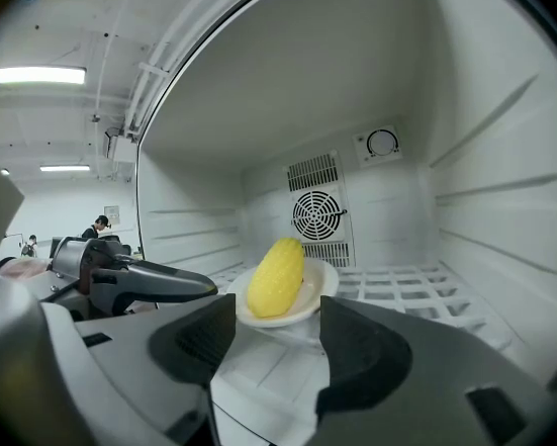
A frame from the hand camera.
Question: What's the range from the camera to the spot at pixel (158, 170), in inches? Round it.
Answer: 8 inches

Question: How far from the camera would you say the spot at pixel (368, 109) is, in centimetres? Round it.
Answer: 16 centimetres

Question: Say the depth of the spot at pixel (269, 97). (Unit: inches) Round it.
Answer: 6 inches

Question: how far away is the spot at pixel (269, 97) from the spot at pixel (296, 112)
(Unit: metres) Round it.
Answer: 0.05 metres

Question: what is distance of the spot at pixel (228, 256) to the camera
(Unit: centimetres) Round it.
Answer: 30 centimetres

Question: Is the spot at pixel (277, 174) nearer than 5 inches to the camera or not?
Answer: no

